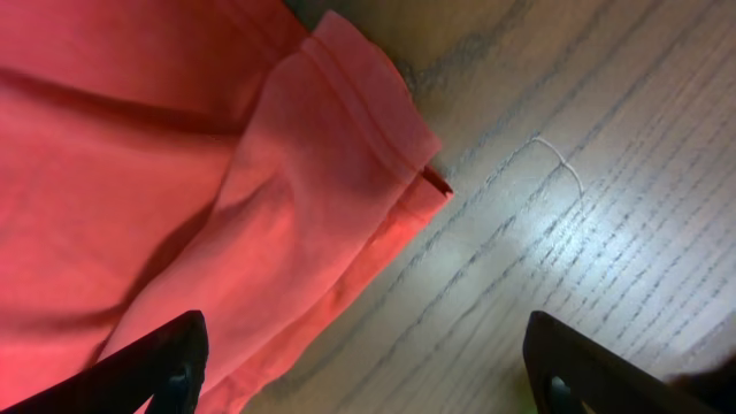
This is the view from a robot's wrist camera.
Relative to the end effector, the red fabric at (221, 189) falls on the left.
In camera coordinates, the red fabric has a depth of 16.9 cm.
Viewed through the wrist-mounted camera, the red fabric is displaced vertically from the gripper's boresight by 0.8 cm up.
